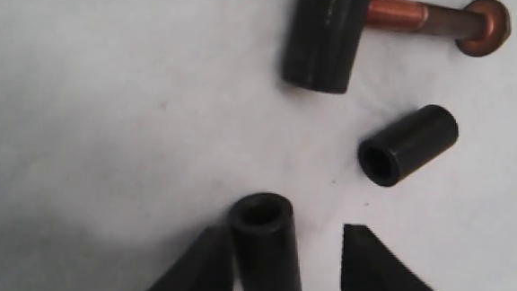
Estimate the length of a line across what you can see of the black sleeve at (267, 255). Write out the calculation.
Real size ≈ 1.7 cm
Endpoints: (236, 261), (297, 251)
Apparent size = √((297 − 236)² + (261 − 251)²) = 62 px
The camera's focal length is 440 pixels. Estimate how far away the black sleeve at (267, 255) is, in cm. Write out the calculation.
Distance = focal length × real size / apparent size = 440 × 1.7 / 62 = 12.1 cm
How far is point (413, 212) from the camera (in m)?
0.192
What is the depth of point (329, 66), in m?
0.113
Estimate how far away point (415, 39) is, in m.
0.155
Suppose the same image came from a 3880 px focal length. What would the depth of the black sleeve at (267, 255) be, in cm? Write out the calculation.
Distance = focal length × real size / apparent size = 3880 × 1.7 / 62 = 106.4 cm
